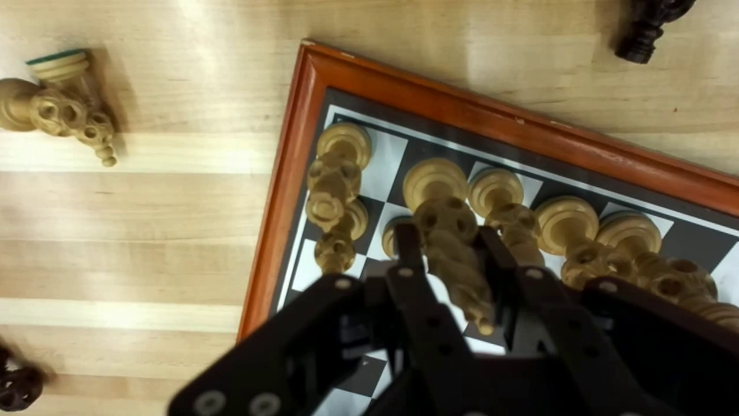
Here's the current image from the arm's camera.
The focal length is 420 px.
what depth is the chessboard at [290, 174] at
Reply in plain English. Measured from the camera, the chessboard at [290, 174] is 24.5 centimetres away.
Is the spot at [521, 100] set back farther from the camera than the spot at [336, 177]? Yep
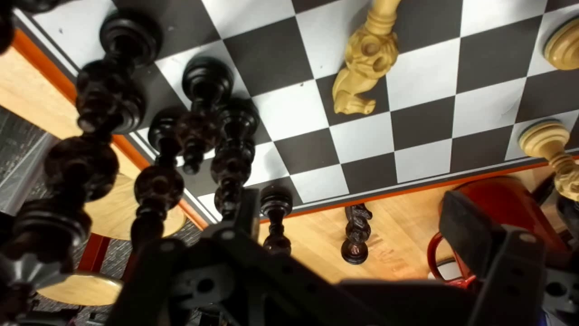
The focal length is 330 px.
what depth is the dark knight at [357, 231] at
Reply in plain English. Measured from the camera, the dark knight at [357, 231] is 32.4 centimetres away.
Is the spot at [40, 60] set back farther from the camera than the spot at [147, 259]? Yep
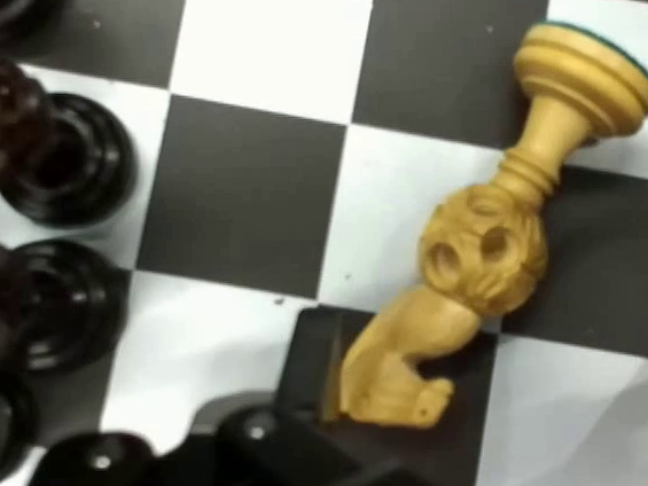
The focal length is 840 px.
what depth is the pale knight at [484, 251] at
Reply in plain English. Measured from the camera, the pale knight at [484, 251] is 15.8 centimetres away.
